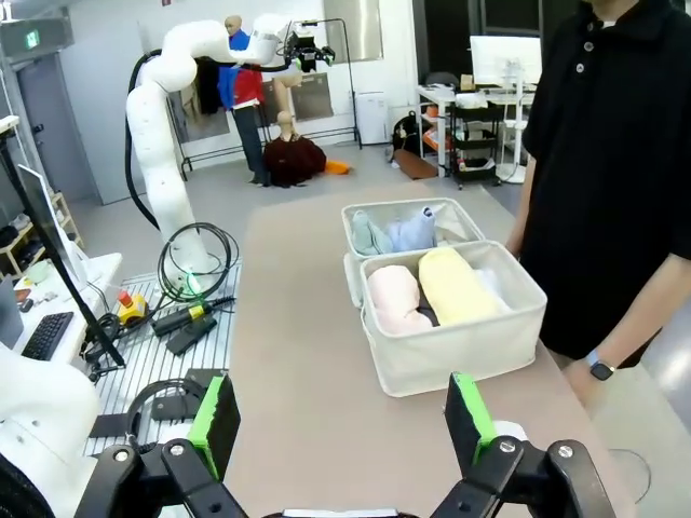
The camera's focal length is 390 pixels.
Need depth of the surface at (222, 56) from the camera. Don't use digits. ninety-eight centimetres
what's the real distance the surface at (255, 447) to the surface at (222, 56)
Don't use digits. one hundred one centimetres
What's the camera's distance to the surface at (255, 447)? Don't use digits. fifty-eight centimetres
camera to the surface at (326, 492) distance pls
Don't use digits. fifty centimetres
